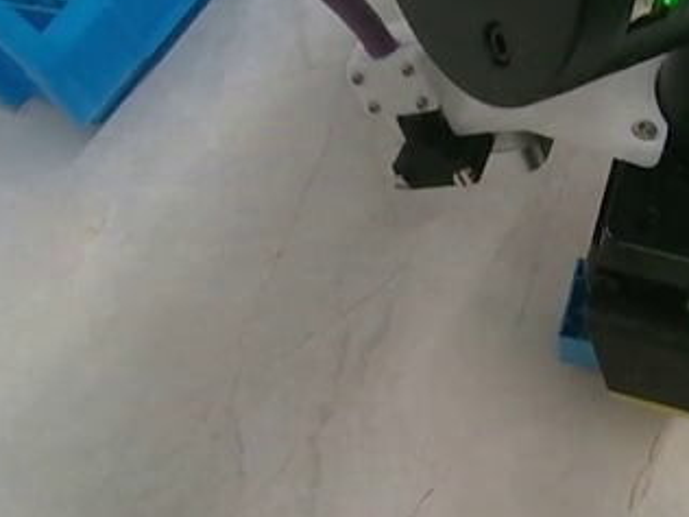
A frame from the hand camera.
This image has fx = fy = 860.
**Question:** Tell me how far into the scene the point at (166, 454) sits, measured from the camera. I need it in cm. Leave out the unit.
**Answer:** 31.2

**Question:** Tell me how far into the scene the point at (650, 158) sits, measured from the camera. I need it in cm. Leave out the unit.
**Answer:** 19.2

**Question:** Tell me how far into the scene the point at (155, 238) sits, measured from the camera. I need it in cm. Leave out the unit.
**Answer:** 36.2

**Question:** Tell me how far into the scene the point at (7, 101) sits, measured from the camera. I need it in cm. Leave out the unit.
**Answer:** 41.0

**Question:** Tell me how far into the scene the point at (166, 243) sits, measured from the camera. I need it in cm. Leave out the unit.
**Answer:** 36.0

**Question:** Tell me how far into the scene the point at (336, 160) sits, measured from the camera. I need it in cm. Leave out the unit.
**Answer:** 36.0

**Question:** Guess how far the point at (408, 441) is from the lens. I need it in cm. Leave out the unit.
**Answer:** 29.2

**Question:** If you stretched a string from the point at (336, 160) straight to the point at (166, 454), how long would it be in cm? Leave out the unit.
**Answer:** 13.5

